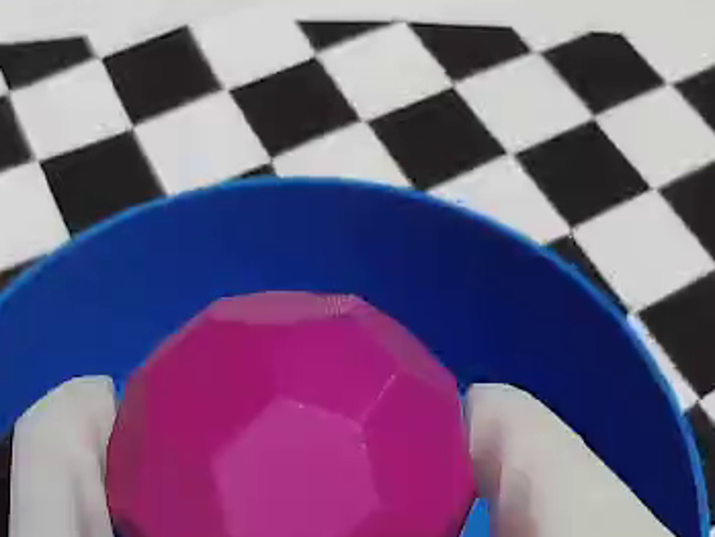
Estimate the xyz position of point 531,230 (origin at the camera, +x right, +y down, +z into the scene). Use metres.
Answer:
(0.031, -0.007, 0.198)

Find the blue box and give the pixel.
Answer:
(238, 265)

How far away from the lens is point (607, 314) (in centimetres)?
14.2

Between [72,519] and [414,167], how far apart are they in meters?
0.121

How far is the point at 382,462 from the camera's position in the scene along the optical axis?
103 millimetres

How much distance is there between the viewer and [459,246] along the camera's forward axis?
157mm

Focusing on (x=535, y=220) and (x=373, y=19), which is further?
(x=373, y=19)

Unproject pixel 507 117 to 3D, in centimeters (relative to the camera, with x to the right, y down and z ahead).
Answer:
(2.9, -2.9, 21.2)

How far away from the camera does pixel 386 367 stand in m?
0.108

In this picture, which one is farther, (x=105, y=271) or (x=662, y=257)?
(x=662, y=257)

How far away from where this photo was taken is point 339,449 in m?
0.101

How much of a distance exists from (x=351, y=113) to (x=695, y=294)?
0.240 ft

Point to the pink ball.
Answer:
(289, 468)

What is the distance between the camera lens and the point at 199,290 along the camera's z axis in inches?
6.70

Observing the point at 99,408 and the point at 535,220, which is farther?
the point at 535,220

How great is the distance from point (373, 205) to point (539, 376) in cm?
3.5

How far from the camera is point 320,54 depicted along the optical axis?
0.222 meters

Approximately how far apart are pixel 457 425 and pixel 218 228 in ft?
0.194

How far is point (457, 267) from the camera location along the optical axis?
161 mm
